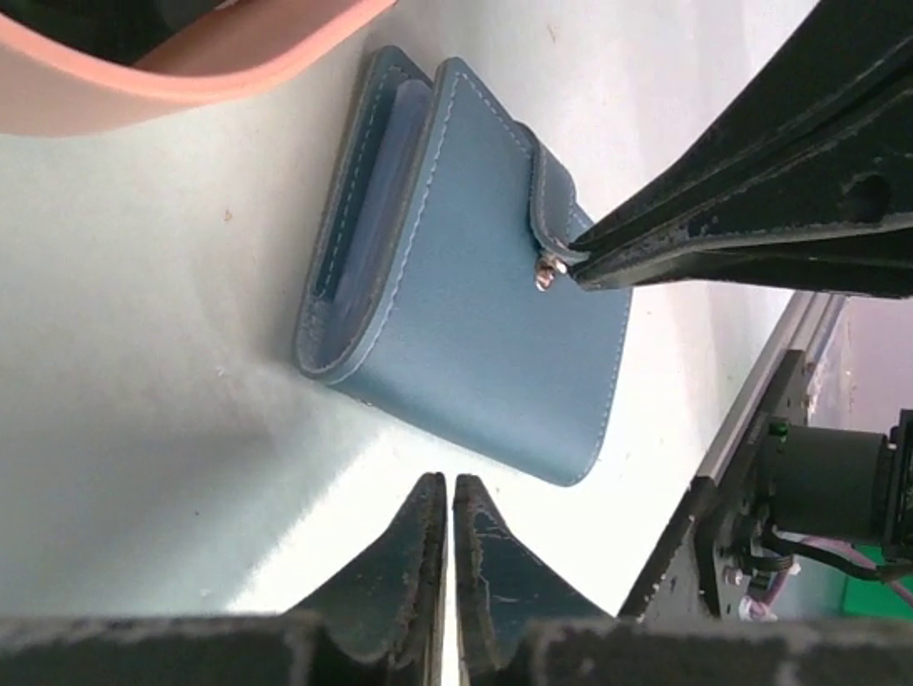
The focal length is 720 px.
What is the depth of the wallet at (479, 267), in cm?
16.9
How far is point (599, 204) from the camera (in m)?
0.249
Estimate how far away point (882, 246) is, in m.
0.143
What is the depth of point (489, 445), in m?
0.177
